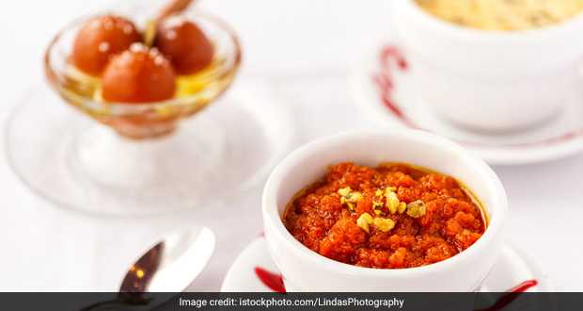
What's the depth to the gajar ka halwa (m)?
0.501 m

the white saucer seen at (495, 282) vs the glass dessert bowl seen at (155, 110), which is further away
the glass dessert bowl

Depth to the white ceramic bowl seen at (371, 155), please. Use m.
0.535 m

please estimate depth for the brown round sweet seen at (138, 76)
Use m.
0.632 m

From this vantage point, how far off is the point at (188, 56) (m)?
0.671 m

What is the distance between the camera and the point at (534, 164) (m)?
0.652 m

